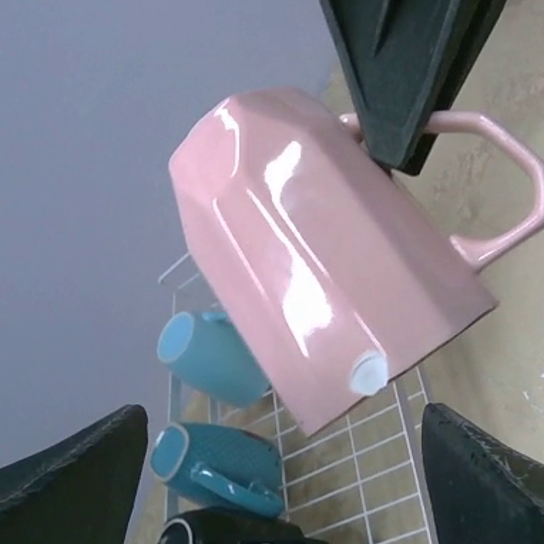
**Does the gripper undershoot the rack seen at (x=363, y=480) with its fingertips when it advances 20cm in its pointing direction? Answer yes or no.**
no

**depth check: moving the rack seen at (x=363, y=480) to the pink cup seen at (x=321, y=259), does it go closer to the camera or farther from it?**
closer

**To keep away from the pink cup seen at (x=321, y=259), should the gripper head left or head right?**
left

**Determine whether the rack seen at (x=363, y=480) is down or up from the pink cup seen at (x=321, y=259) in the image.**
down

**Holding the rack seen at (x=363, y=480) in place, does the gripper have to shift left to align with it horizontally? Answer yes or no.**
no

